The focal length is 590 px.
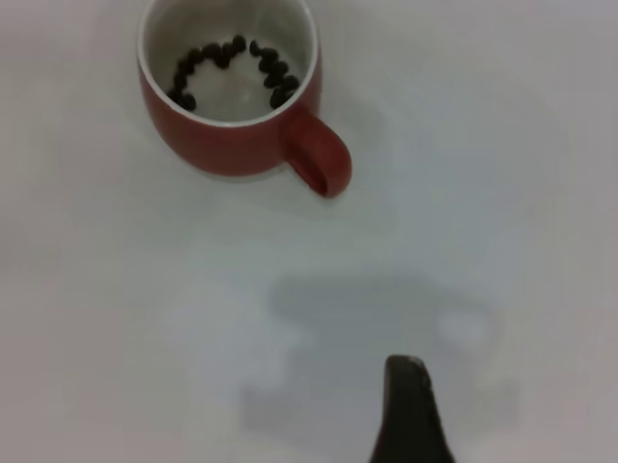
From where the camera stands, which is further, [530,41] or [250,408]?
[530,41]

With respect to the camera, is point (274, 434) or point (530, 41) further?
point (530, 41)

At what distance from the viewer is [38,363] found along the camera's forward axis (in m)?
0.33

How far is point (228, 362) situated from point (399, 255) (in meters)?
0.12

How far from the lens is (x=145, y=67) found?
0.898ft

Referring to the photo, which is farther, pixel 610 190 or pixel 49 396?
pixel 610 190

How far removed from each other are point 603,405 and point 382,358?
0.14 m

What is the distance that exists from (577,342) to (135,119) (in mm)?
304

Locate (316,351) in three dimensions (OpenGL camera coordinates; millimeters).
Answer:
(7, -69, -349)

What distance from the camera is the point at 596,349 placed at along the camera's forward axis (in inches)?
14.50

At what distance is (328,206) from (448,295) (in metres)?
0.09

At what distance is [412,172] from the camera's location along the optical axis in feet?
1.21

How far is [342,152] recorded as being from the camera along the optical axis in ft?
0.99

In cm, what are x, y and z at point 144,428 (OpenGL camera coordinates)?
(-9.0, -10.8, -33.3)

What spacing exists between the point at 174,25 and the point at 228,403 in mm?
211

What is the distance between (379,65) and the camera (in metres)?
0.38

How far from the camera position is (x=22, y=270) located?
1.105 ft

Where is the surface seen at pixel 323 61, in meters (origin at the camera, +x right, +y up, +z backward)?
(0.013, 0.111, -0.371)

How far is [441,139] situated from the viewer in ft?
1.23

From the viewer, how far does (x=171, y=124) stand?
28.5 centimetres

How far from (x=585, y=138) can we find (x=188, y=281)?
10.56 inches
